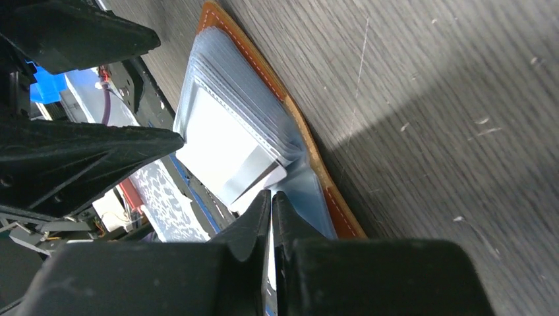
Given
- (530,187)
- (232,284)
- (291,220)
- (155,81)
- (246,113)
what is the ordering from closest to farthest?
(232,284), (530,187), (291,220), (246,113), (155,81)

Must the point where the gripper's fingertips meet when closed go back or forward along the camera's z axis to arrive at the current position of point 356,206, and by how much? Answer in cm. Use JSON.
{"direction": "back", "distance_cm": 2.4}

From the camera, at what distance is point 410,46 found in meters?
0.079

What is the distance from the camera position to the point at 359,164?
0.113 m

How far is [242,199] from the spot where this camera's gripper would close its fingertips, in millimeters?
22

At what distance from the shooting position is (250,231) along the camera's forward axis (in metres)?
0.088

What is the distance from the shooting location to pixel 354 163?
0.115 m

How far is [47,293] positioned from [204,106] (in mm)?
109

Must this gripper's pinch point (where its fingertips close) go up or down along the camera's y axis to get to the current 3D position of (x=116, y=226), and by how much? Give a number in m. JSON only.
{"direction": "down", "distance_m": 0.191}

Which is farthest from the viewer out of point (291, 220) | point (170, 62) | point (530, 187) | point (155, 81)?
point (155, 81)

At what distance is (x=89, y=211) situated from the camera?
894mm

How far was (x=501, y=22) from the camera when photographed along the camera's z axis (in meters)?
0.062

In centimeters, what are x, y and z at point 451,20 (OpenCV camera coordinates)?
(4.3, -3.5, 6.9)

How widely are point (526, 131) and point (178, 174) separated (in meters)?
0.294

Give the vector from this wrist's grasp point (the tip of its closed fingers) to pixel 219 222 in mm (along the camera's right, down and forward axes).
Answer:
(-53, 43, 137)

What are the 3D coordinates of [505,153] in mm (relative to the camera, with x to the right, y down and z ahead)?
(60, -2, 73)

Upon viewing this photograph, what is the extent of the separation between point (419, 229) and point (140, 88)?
0.878ft

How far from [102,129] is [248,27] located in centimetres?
8.4

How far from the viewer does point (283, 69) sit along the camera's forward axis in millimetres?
121

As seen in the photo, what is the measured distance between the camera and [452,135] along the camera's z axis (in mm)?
81

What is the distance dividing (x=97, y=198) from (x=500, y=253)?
18.7 centimetres

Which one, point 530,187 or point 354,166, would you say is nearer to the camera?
point 530,187

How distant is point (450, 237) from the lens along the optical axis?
0.097 meters

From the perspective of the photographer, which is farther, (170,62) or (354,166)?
(170,62)

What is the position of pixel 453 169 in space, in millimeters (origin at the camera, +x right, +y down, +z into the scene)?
(53, 2, 85)

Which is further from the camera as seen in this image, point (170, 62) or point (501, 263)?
point (170, 62)

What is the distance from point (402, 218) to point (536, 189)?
44 millimetres
